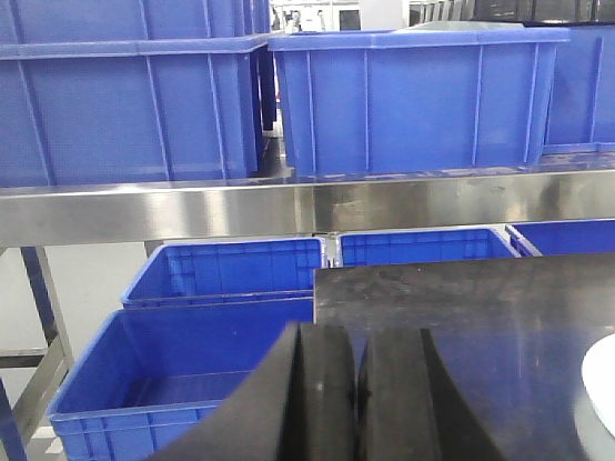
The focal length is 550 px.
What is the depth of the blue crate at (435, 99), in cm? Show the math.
Real span ≈ 32.0 cm
Edge pixels: (282, 105), (548, 96)
Span in pixels = √((548 − 282)² + (105 − 96)²) = 266 px
Distance from the camera = focal length × real span / span in pixels = 550 × 32.0 / 266 = 66.2 cm
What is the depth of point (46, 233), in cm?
62.2
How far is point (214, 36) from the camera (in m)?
0.609
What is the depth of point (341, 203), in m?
0.624
